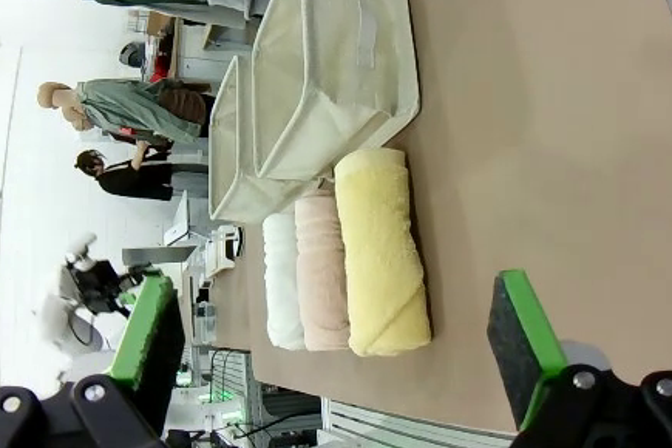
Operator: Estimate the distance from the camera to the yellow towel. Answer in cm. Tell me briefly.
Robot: 54.6 centimeters.
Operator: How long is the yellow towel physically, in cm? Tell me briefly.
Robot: Estimated 21.0 centimeters.
